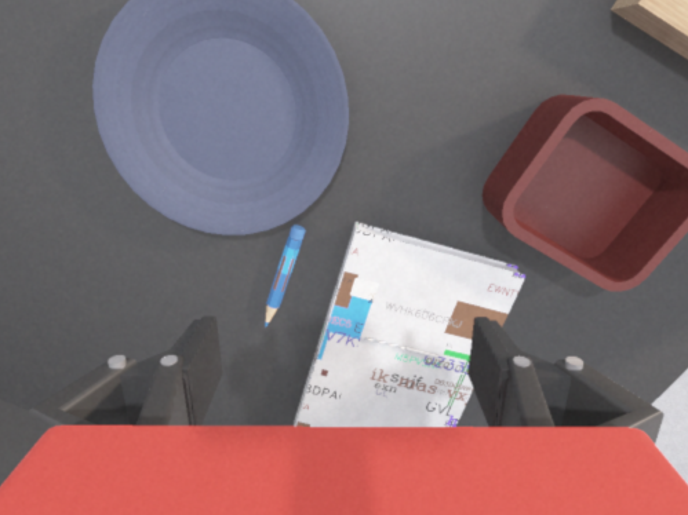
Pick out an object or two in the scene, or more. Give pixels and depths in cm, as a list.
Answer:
- plate [221, 106]: 33.3 cm
- book [408, 313]: 37.8 cm
- tray [594, 190]: 35.7 cm
- pencil [284, 270]: 37.3 cm

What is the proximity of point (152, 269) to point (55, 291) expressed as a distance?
0.278 ft

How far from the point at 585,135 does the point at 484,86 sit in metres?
0.08

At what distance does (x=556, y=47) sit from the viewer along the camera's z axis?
0.32 metres

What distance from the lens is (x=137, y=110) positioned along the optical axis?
32.8 centimetres

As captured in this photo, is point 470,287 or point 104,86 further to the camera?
point 470,287

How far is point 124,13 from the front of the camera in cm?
29.5

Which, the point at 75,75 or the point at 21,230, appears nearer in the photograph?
the point at 75,75

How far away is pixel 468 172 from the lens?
0.35 metres

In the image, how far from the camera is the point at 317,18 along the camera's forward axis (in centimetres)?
31.6

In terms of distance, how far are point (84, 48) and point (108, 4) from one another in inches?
1.34

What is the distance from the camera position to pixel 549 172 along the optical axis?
0.35 metres

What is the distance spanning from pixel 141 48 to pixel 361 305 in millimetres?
238

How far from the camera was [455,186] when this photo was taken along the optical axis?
359mm

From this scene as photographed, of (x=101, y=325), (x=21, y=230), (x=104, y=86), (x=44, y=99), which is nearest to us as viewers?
(x=104, y=86)

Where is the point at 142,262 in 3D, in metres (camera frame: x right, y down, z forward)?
(-0.162, 0.004, 0.381)

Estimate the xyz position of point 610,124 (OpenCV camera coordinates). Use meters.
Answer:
(0.178, -0.089, 0.317)

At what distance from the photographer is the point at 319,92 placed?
321 mm
